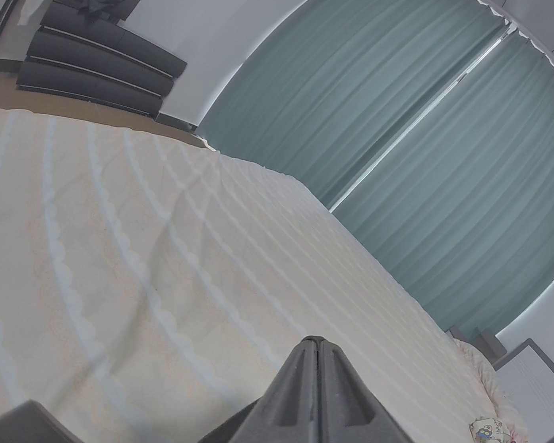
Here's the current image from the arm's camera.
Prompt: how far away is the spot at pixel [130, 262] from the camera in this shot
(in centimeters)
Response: In camera coordinates, the spot at pixel [130, 262] has a depth of 20.8 cm.

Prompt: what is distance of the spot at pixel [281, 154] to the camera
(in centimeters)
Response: The spot at pixel [281, 154] appears at a camera distance of 165.1 cm.

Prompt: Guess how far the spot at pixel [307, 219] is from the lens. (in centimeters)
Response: The spot at pixel [307, 219] appears at a camera distance of 77.1 cm.

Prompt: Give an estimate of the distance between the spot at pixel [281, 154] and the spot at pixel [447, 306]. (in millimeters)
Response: The distance of the spot at pixel [281, 154] from the spot at pixel [447, 306] is about 1811 mm.

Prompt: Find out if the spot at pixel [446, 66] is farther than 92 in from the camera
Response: no

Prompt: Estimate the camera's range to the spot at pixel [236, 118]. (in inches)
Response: The spot at pixel [236, 118] has a depth from the camera of 70.9 in.

